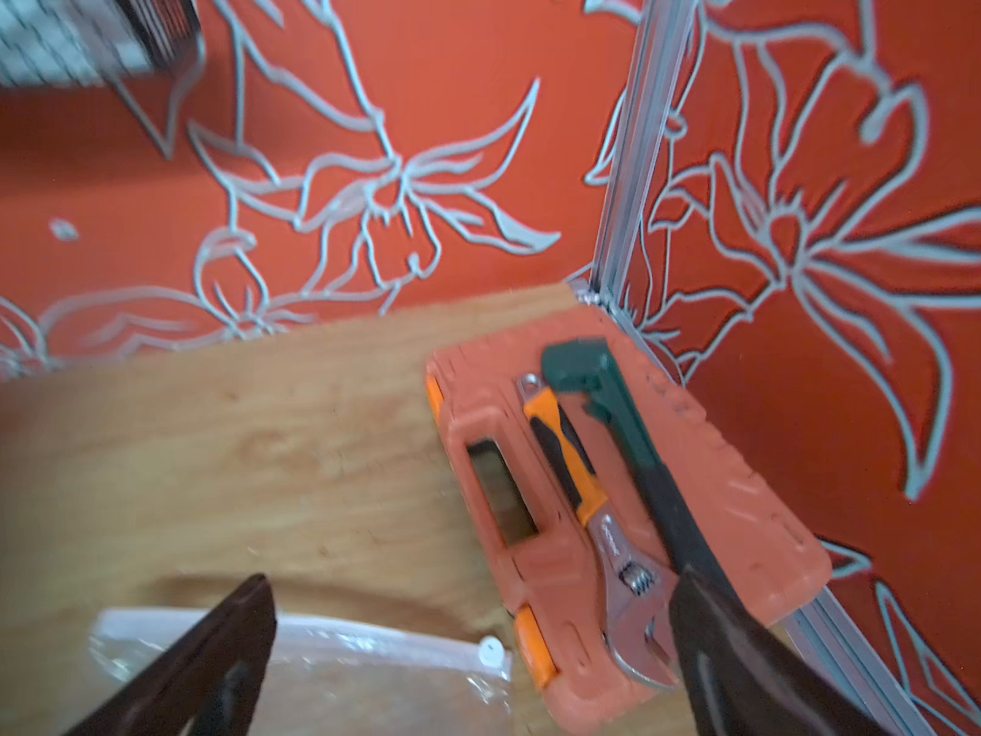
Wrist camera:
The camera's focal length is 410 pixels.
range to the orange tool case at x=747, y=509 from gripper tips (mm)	249
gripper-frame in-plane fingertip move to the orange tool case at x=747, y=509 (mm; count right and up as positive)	174, -113
